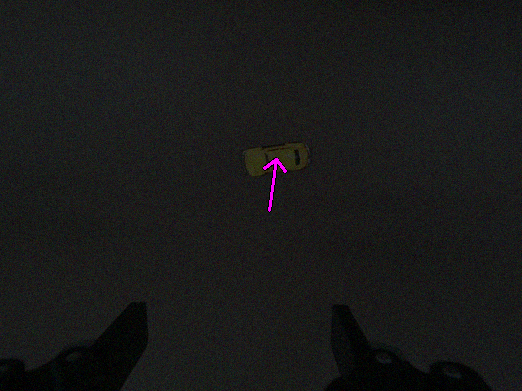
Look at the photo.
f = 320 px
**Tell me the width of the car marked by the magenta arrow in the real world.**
roughly 0.043 metres

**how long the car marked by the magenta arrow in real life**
roughly 0.114 metres

